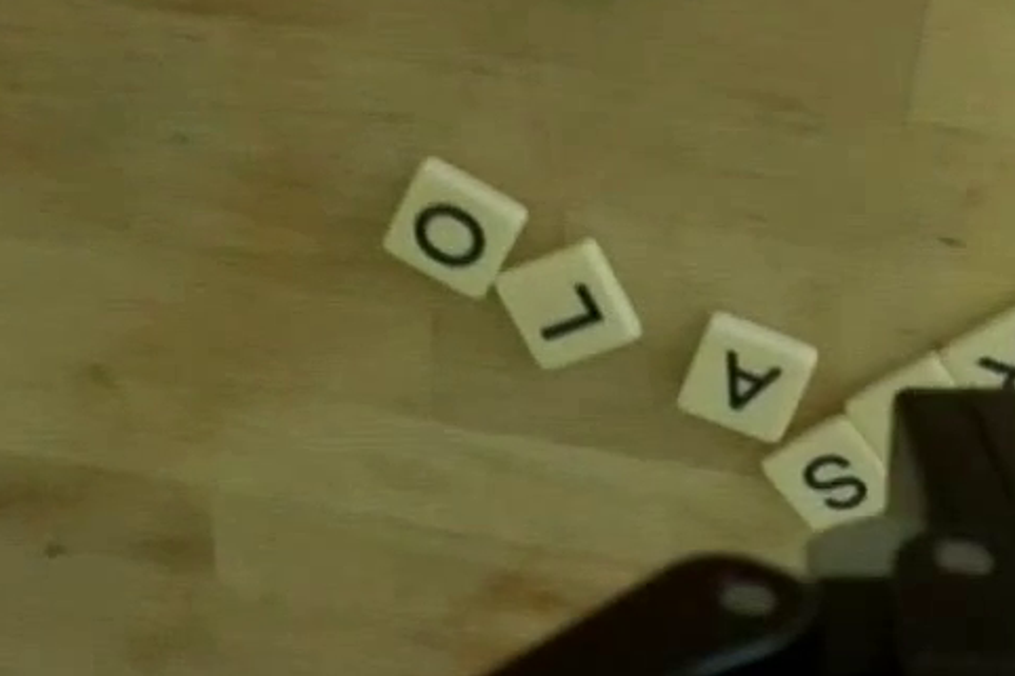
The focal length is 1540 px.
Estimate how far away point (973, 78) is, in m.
0.229
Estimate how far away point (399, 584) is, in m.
0.296
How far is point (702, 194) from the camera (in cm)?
24.5
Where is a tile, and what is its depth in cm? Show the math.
Location: (748, 380)
Opposite edges: (693, 357), (801, 400)
Span in the image = sqrt((801 - 693)^2 + (400 - 357)^2) = 116 px
Physical span: about 1.9 cm
Distance from the camera = focal length * physical span / span in the image = 1540 * 1.9 / 116 = 25.2 cm
